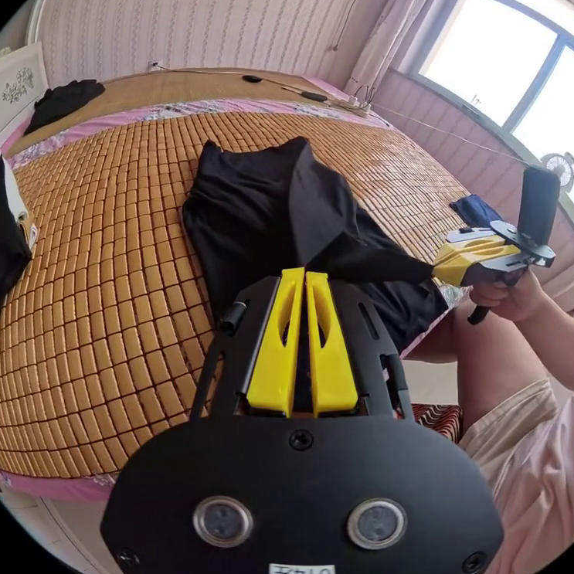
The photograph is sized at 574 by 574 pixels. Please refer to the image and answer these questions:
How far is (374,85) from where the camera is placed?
1.194 meters

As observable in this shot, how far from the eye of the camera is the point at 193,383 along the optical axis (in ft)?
0.745

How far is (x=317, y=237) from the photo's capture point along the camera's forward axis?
0.344m

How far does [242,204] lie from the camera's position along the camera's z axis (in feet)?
1.111

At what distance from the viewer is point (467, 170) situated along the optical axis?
1067 millimetres

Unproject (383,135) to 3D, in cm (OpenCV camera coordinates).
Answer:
(45.0, -72.2, 81.3)

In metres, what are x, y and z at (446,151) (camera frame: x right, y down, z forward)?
(1.146, -0.982, 1.108)

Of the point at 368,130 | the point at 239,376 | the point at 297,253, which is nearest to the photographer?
the point at 239,376

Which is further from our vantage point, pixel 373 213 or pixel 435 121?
pixel 435 121

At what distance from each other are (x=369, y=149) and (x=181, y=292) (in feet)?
2.567

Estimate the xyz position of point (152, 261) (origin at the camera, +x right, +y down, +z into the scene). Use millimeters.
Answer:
(-196, -33, 283)

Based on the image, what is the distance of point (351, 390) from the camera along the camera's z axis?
6.4 cm

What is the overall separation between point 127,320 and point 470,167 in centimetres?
191.6

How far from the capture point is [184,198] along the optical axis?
360 millimetres

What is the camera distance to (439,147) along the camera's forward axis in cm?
113.6

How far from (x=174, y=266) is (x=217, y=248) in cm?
6.7

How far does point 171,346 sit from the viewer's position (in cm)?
24.1

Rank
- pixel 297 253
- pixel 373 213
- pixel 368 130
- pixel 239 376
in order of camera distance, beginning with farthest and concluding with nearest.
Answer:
pixel 368 130 → pixel 373 213 → pixel 297 253 → pixel 239 376

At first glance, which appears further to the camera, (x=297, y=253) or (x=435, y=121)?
(x=435, y=121)

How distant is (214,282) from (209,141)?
1.104 feet

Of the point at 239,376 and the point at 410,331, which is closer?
the point at 239,376

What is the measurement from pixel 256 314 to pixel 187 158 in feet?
1.616

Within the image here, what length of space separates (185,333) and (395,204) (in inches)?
21.94
